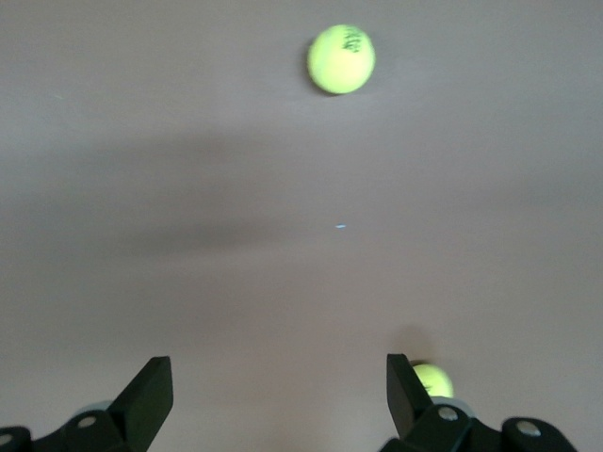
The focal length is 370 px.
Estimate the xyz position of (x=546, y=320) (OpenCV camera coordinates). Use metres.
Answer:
(0.372, 0.143, 0.552)

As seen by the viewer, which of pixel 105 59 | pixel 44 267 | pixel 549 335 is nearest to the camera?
pixel 105 59

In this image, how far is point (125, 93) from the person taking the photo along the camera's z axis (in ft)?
1.35

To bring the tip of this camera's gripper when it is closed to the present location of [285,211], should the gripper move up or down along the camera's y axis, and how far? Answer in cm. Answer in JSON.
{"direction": "up", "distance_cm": 8.0}

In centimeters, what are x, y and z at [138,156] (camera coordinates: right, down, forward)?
(-19.7, -8.5, 43.4)

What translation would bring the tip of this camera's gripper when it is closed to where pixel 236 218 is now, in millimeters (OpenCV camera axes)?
(-74, -71, 302)

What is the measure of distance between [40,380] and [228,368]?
0.871 ft

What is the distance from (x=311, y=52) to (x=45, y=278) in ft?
1.42

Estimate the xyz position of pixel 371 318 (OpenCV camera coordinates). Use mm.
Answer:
(98, 132, 525)

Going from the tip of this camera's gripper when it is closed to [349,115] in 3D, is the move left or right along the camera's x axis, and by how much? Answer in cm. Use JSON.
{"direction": "right", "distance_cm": 6.5}

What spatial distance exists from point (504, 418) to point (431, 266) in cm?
32.4

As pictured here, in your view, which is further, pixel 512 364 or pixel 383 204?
pixel 512 364

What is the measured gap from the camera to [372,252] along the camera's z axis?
1.623ft

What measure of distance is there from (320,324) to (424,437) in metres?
0.44

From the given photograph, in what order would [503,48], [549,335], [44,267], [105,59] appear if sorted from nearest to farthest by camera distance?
[105,59] → [503,48] → [44,267] → [549,335]

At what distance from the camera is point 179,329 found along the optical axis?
506mm

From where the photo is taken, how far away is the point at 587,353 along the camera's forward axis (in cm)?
57.7

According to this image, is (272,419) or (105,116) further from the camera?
(272,419)

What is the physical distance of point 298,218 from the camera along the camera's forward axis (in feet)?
1.55

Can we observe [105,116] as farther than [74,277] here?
No

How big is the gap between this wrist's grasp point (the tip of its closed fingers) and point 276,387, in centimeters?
42.6

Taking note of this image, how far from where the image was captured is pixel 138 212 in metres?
0.45

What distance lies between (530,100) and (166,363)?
503 millimetres

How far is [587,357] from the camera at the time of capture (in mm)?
579

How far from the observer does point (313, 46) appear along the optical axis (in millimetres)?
380

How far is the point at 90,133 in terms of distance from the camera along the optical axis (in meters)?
0.42

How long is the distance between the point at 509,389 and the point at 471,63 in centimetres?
50.2
